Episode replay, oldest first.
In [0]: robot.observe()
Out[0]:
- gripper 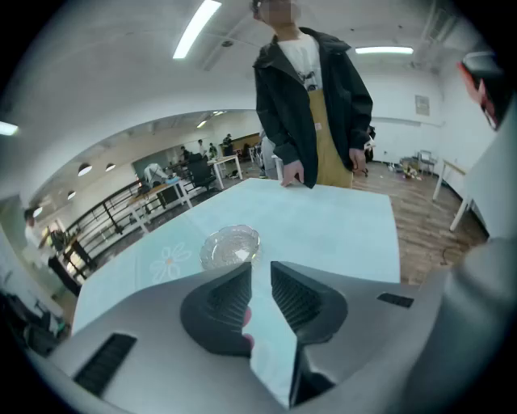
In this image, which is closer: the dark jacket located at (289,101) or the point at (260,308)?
point at (260,308)

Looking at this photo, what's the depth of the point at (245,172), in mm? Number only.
3852

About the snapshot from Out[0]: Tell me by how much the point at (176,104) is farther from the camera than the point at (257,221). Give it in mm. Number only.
1555

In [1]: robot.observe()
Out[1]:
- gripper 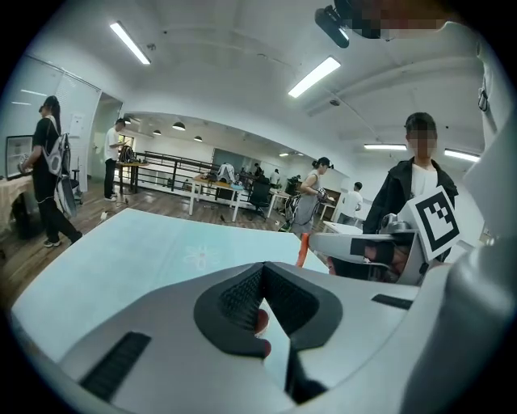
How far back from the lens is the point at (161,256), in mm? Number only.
367

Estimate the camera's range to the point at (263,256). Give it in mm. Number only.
567

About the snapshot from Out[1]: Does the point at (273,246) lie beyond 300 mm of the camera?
yes

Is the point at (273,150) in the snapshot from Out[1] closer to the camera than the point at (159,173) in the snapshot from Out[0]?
no

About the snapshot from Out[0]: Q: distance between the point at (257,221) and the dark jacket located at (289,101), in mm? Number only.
484

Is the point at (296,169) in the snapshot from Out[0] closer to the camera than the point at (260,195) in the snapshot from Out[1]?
yes

